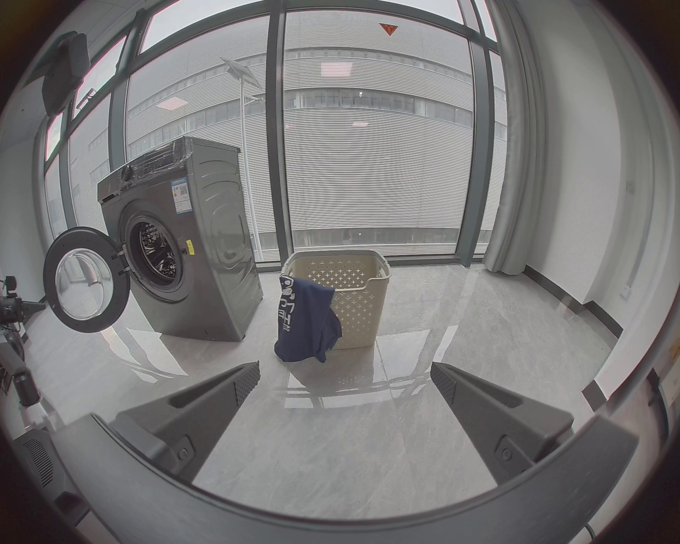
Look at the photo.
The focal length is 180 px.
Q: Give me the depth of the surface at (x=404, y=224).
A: 1.38 metres
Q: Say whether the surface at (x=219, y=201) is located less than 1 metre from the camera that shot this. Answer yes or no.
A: Yes
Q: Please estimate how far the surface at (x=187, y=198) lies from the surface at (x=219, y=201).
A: 0.16 metres
